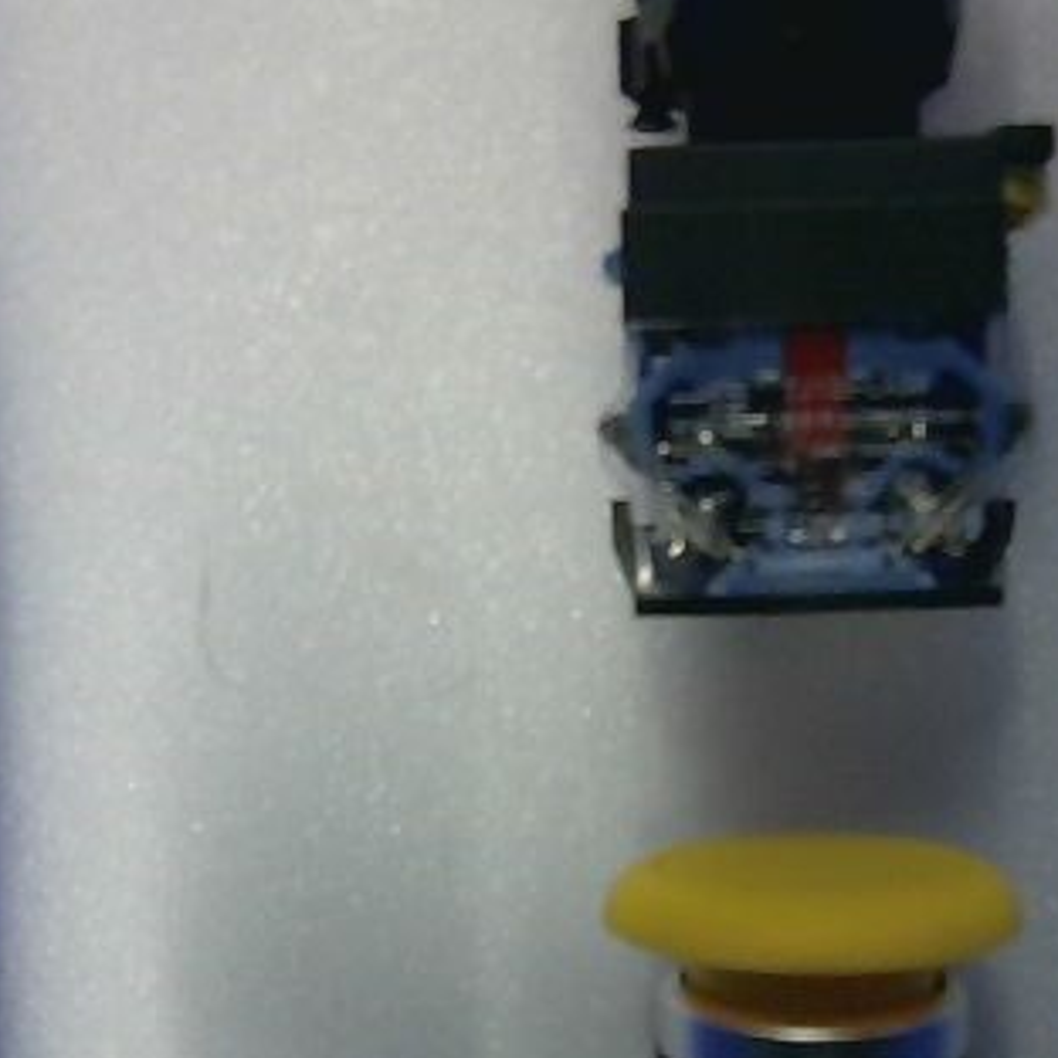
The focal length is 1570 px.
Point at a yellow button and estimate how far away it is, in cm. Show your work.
Position in the image: (788, 907)
Edges: (608, 905), (1019, 905)
Apparent size = 1019 - 608 = 411 px
Real size: about 4.2 cm
Depth = focal length * real size / apparent size = 1570 * 4.2 / 411 = 16.0 cm
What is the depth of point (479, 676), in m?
0.166
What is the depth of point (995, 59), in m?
0.159
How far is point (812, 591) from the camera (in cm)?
13.6
